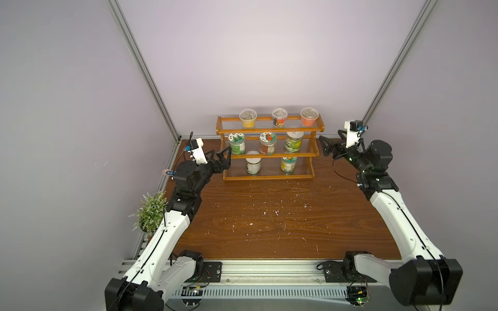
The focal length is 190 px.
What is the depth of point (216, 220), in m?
0.890
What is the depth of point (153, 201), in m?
0.755
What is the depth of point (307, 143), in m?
1.078
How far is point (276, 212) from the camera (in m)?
0.909
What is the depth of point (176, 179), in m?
0.530
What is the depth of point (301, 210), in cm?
91.9
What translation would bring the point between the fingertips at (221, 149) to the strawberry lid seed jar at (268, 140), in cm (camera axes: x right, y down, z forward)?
19.0, -4.9, 15.5
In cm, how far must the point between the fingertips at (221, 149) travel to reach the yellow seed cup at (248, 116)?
20.8
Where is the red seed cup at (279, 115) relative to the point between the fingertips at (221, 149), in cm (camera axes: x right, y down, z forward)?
23.8, -15.7, 10.9
